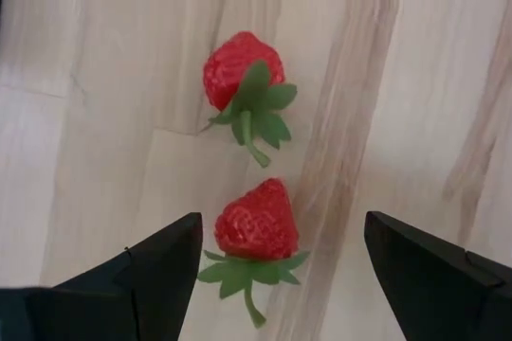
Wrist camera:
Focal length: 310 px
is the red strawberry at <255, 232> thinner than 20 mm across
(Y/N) N
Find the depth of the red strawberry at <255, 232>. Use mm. 107 mm
